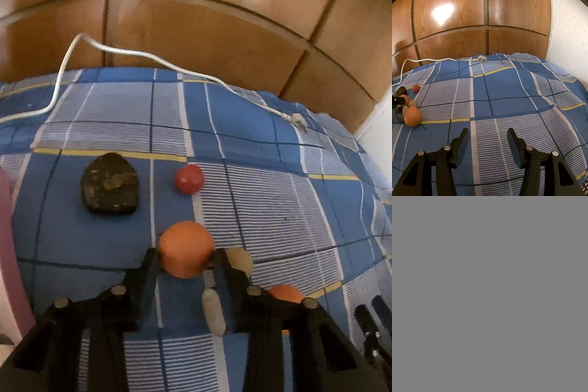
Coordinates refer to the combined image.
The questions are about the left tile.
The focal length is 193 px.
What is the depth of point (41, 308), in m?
0.094
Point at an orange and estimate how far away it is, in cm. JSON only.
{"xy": [186, 244], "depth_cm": 11.5}
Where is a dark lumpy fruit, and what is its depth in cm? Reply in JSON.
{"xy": [110, 185], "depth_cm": 13.2}
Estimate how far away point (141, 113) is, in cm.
21.7
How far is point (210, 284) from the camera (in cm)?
13.8
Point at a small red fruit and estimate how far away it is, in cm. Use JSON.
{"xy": [189, 179], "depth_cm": 16.3}
